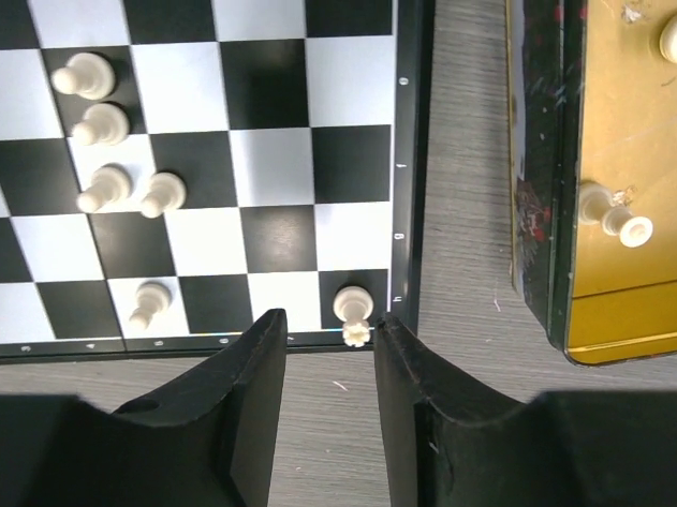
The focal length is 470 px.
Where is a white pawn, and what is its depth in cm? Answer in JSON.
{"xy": [85, 79], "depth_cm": 16.3}
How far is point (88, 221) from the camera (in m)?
0.195
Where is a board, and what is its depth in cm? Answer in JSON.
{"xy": [270, 91], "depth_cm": 17.4}
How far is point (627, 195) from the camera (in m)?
0.210
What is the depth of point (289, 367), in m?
0.252
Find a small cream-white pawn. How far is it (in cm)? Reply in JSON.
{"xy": [353, 302], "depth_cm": 20.7}
